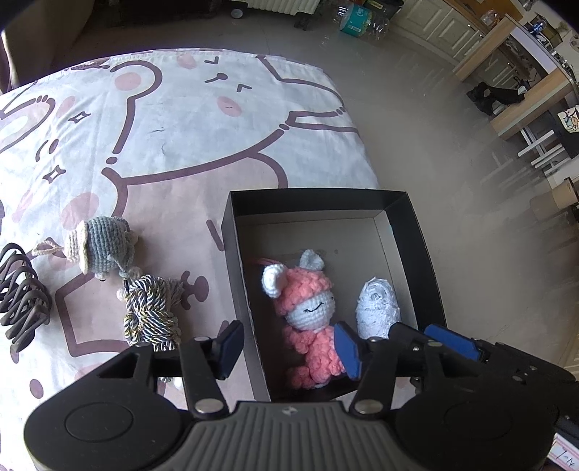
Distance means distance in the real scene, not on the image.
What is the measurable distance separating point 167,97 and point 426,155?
766 millimetres

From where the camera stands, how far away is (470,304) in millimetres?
614

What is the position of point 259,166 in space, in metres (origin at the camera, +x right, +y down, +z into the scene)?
(-0.037, -0.117, 0.307)

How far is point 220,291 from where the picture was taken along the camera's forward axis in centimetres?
25.2

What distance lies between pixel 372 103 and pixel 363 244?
676mm

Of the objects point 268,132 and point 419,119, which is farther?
point 419,119

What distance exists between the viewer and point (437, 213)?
2.194ft

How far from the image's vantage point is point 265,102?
0.35 m

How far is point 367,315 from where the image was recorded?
25.9 cm

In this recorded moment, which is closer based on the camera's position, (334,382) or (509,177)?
(334,382)

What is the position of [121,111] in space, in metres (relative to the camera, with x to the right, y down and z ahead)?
(-0.230, -0.208, 0.269)

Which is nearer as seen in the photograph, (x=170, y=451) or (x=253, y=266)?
(x=170, y=451)

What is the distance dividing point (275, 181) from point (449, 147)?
0.89 metres

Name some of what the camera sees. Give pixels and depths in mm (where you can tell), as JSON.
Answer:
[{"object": "cartoon-print sheet", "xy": [174, 145], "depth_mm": 279}, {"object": "white lace roll", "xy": [376, 308]}]

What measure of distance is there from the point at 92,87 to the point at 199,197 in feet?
0.95

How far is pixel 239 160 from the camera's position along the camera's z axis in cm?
30.1

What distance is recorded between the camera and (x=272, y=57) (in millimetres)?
378

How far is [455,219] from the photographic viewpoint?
0.70m
